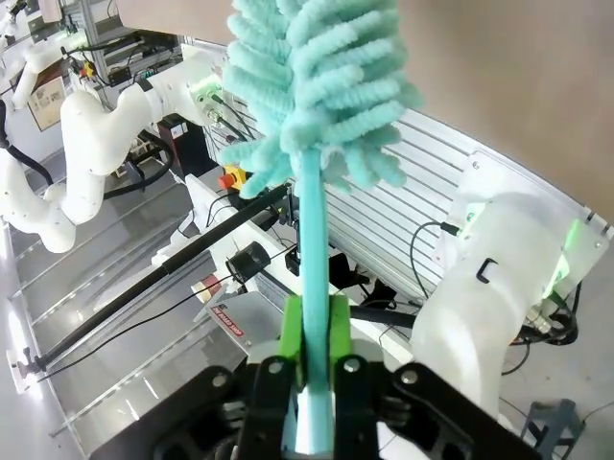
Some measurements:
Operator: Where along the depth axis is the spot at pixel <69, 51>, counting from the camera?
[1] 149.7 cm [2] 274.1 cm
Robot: [1]
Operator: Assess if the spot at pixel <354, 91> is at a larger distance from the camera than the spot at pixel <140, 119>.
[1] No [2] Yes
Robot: [1]
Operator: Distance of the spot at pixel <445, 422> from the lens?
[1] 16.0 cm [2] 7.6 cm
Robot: [2]
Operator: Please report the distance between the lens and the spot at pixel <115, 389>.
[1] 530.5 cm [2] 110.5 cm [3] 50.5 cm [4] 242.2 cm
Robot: [4]
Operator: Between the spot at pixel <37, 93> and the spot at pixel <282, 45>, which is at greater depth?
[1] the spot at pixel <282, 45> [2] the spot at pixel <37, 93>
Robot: [2]
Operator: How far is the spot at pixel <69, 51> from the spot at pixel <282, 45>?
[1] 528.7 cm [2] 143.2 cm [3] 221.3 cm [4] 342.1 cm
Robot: [3]
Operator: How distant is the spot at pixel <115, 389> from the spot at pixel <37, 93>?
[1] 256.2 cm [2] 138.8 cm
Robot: [1]
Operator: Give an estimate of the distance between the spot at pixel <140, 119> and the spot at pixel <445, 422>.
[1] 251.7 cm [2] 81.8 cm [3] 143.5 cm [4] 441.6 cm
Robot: [2]
